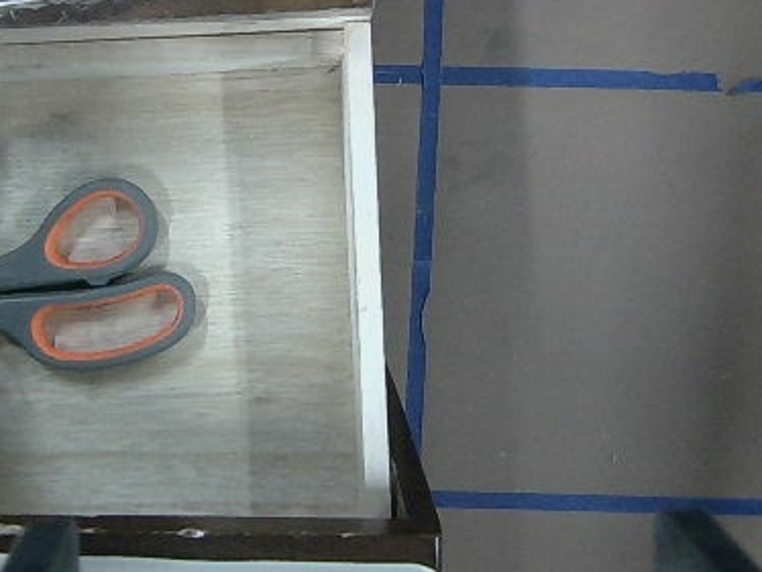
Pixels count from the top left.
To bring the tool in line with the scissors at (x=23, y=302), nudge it left.
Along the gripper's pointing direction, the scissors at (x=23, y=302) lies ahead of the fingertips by 23.4 cm.
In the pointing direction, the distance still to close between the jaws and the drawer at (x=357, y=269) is 19.6 cm.
